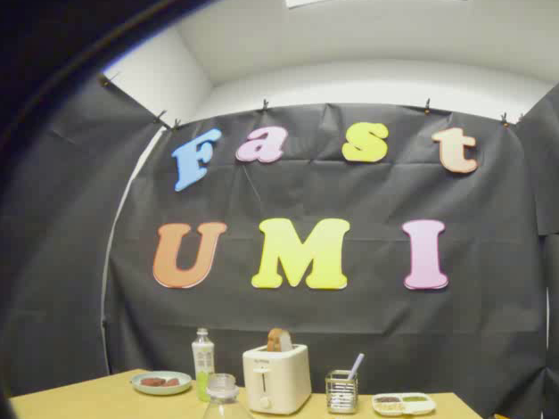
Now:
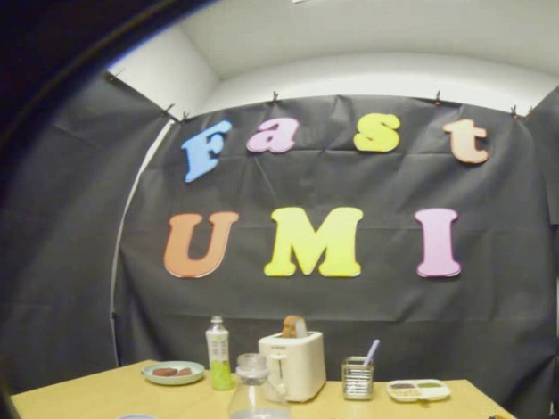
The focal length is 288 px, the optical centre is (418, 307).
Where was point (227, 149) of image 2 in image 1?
[216, 158]
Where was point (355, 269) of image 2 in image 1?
[341, 281]
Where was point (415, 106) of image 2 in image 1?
[405, 114]
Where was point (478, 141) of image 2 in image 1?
[467, 150]
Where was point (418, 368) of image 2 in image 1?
[404, 381]
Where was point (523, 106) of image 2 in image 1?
[514, 113]
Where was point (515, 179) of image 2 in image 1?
[504, 189]
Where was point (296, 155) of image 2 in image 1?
[284, 165]
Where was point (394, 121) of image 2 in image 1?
[382, 130]
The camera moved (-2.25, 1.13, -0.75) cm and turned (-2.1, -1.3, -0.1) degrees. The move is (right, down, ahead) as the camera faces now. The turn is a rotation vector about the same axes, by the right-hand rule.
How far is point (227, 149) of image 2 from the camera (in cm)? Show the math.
Same point in image 1: (216, 158)
Lens distortion: too large to triangulate
Depth ~ 83.7 cm
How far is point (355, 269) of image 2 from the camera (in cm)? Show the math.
Same point in image 1: (341, 281)
Lens distortion: too large to triangulate
Depth ~ 93.8 cm
